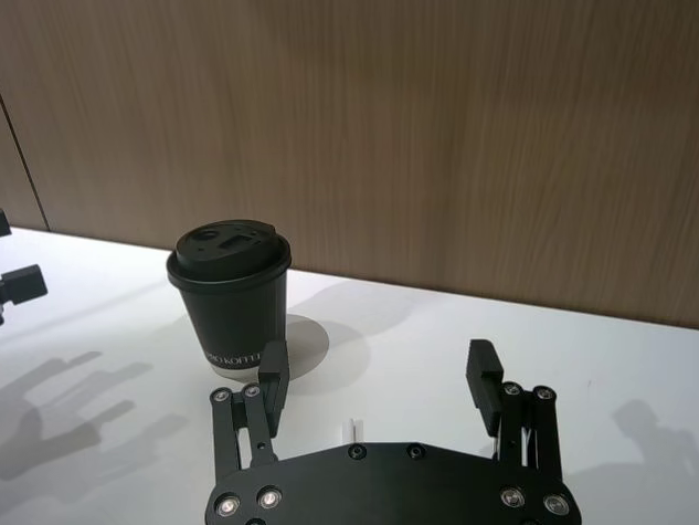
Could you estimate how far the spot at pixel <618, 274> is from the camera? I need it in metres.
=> Around 0.386 m.
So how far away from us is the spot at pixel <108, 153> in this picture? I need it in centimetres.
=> That's 51.7 cm.
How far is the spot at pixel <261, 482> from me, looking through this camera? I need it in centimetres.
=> The spot at pixel <261, 482> sits about 10.7 cm away.
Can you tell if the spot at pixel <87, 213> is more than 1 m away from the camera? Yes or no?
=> No
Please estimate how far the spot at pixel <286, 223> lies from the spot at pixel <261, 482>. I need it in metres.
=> Best guess: 0.386 m.
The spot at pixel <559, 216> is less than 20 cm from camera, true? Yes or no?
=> No
